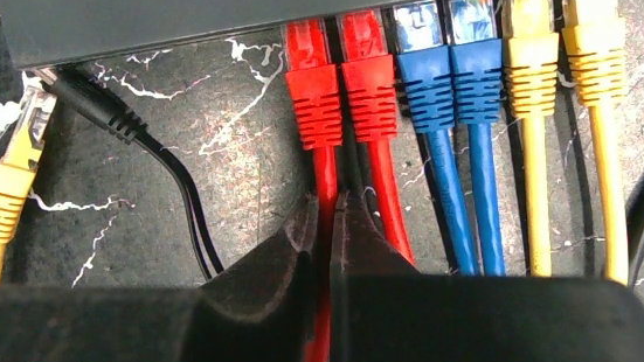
Q: From the tips of the fingers, how far forward along the approach axis is the black power lead located at (77, 92)? Report lengths in centimeters. No need to be exact. Digits only.
A: 2
Q: What's the camera's distance to the yellow plug located at (594, 32)? Report lengths in centimeters. No need to be exact. Digits only.
A: 13
Q: Side of the yellow plug located at (594, 32) with respect to the end effector: left or right?
A: right
Q: Is my end effector aligned on the black power lead located at (77, 92) inside 3 cm?
A: No.
